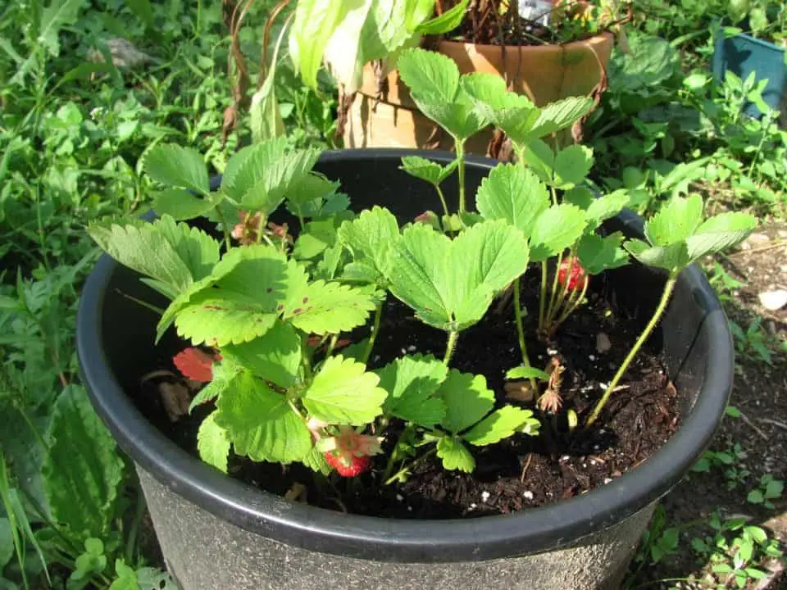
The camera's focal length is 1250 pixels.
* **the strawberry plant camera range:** 67.8 centimeters.
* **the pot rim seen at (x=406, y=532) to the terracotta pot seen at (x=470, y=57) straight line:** 56.7 centimeters.
